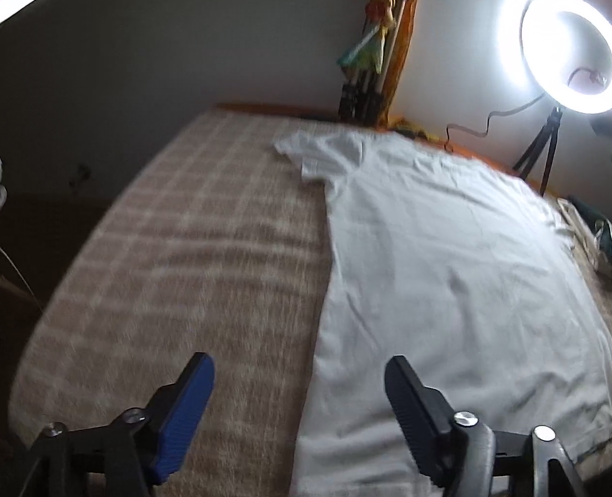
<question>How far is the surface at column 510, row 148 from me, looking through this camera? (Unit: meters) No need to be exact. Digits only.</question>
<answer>0.55</answer>
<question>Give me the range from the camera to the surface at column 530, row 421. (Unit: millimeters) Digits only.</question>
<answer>171</answer>
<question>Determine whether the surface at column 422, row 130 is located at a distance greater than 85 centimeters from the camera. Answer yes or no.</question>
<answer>No.</answer>
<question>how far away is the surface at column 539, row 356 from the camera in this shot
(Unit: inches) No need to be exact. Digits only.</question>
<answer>9</answer>
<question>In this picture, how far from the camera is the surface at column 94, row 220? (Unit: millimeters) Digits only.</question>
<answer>796</answer>
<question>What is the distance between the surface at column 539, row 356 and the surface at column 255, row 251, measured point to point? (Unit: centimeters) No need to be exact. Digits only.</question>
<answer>31</answer>
